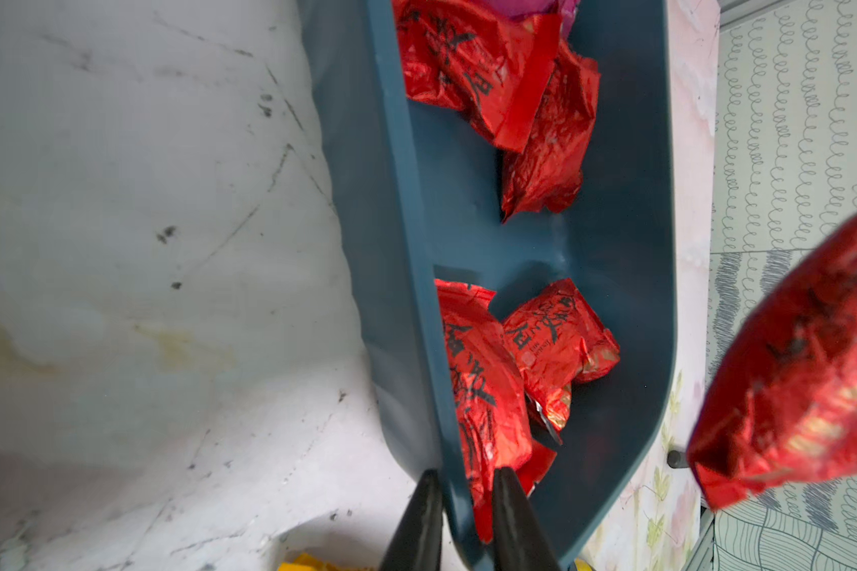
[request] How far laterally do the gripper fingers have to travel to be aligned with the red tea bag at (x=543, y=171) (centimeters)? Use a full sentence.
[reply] Compared with the fingertips, the red tea bag at (x=543, y=171) sits off to the side by 3.8cm to the right.
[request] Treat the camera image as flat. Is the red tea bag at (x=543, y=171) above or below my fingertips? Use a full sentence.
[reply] In the camera image, the red tea bag at (x=543, y=171) is above the fingertips.
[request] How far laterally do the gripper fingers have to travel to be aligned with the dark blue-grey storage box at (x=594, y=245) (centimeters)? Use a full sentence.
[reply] Compared with the fingertips, the dark blue-grey storage box sits off to the side by 7.9cm to the right.
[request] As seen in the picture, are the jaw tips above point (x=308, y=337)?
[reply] No.
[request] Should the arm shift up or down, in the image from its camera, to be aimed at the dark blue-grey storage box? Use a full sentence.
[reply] In image space, the end effector points at the dark blue-grey storage box after moving up.
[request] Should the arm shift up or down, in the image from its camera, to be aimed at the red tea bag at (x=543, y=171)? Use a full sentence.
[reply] Per the wrist feed, pointing the jaws at the red tea bag at (x=543, y=171) needs a move up.
